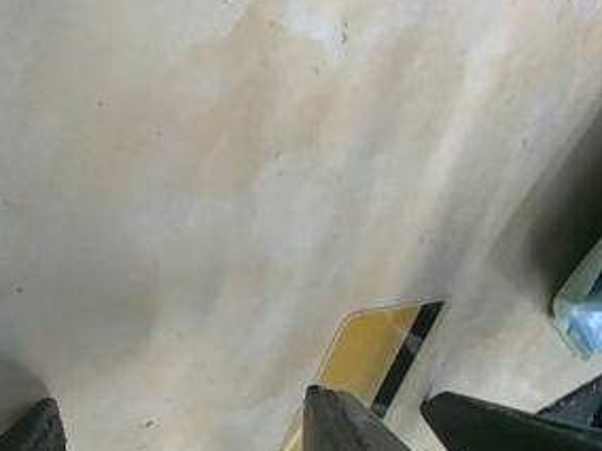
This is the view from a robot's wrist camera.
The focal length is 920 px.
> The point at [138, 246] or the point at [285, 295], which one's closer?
The point at [138, 246].
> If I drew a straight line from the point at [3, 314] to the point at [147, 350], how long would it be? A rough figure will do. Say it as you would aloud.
Four centimetres.
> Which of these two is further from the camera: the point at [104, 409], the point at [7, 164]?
The point at [104, 409].
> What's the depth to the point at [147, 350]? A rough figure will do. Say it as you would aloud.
Sixteen centimetres.
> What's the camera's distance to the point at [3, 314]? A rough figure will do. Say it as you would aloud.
Twelve centimetres.
